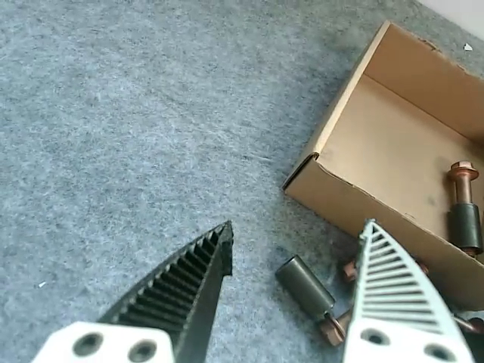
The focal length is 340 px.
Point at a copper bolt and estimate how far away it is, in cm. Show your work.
Pixel: (463, 173)
Opposite edges: (463, 161), (463, 203)
Apparent size = 203 − 161 = 42 px
Actual size ≈ 3.3 cm
Depth = focal length × actual size ÷ apparent size = 340 × 3.3 ÷ 42 = 26.7 cm
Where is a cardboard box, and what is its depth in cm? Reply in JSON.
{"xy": [405, 117], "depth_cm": 29.0}
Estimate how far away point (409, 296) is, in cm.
8.9
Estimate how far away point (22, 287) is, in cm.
17.0
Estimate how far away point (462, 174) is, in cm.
26.3
